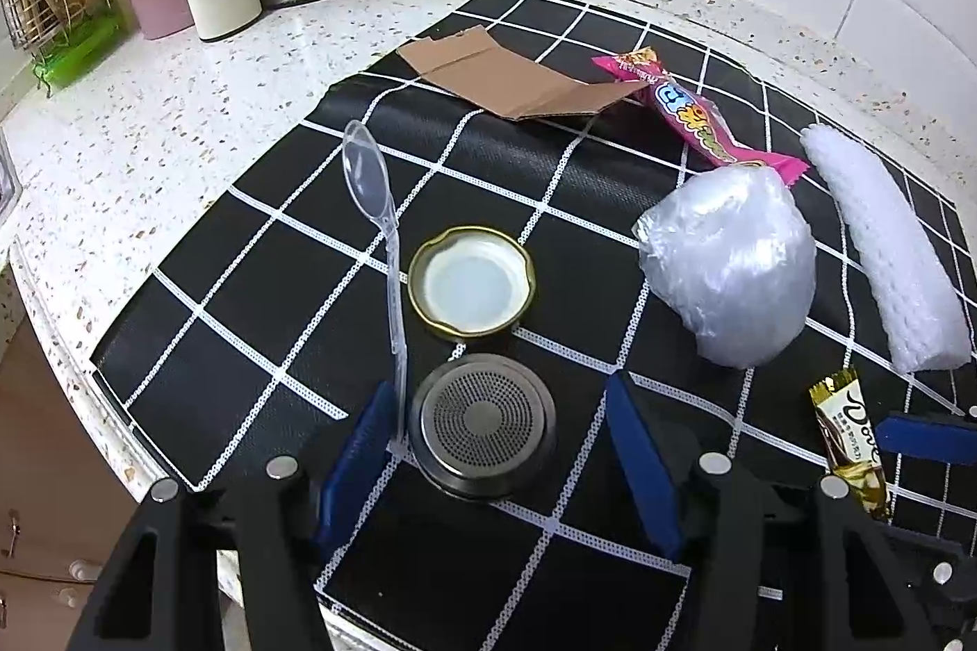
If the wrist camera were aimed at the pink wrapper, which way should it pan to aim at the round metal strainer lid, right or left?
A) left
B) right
A) left

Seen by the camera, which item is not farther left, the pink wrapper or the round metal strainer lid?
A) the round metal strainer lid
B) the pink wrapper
B) the pink wrapper

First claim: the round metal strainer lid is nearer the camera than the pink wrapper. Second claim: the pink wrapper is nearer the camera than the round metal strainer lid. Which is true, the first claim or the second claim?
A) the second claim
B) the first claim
B) the first claim

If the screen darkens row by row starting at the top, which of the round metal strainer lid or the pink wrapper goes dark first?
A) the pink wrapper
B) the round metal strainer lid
A) the pink wrapper

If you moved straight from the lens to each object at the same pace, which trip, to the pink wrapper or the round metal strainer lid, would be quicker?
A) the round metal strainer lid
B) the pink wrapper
A) the round metal strainer lid

